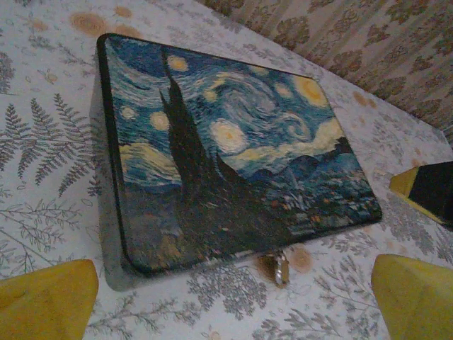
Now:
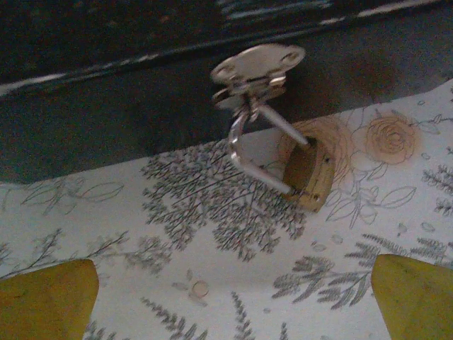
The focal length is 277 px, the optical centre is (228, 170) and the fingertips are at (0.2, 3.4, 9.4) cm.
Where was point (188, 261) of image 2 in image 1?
[209, 319]
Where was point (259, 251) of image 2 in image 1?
[245, 314]
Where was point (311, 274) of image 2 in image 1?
[270, 330]
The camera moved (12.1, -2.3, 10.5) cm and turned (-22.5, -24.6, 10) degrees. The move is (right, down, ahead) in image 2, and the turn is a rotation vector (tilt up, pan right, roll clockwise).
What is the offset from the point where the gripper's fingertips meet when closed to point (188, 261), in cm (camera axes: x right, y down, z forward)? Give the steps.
In image 1: (209, 319)
Lens distortion: small
Without the rotation = (209, 319) rotated by (22.5, 24.6, -10) degrees = (345, 194)
Parallax in x = 345 − 188 = 157 px
Pixels from centre = 345 − 228 = 117 px
Depth = (focal length × move right − pixels from centre × move ahead) ÷ parallax = (277 × 12.1 − 117 × 10.5) ÷ 157 = (3351.7 − 1228.5) ÷ 157 = 2123.2 ÷ 157 = 13.5 cm
Right of the camera = (x − centre x) × depth ÷ focal length = (188 − 228) × 13.5 ÷ 277 = -1.9 cm
Down from the camera = (y − centre y) × depth ÷ focal length = (261 − 170) × 13.5 ÷ 277 = 4.4 cm
Offset = (right, down, depth) − fingertips = (-1.9, 4.4, 13.5) − (0.2, 3.4, 9.4) = (-2.1, 1.0, 4.1) cm
Between the fingers? no
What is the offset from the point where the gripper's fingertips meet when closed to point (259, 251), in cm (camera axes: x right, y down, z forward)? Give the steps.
In image 1: (245, 314)
Lens distortion: small
Without the rotation = (245, 314) rotated by (22.5, 24.6, -10) degrees = (384, 188)
Parallax in x = 384 − 259 = 125 px
Pixels from centre = 384 − 228 = 156 px
Depth = (focal length × move right − pixels from centre × move ahead) ÷ parallax = (277 × 12.1 − 156 × 10.5) ÷ 125 = (3351.7 − 1638) ÷ 125 = 1713.7 ÷ 125 = 13.7 cm
Right of the camera = (x − centre x) × depth ÷ focal length = (259 − 228) × 13.7 ÷ 277 = 1.5 cm
Down from the camera = (y − centre y) × depth ÷ focal length = (251 − 170) × 13.7 ÷ 277 = 4.0 cm
Offset = (right, down, depth) − fingertips = (1.5, 4.0, 13.7) − (0.2, 3.4, 9.4) = (1.3, 0.6, 4.3) cm
Between the fingers? no
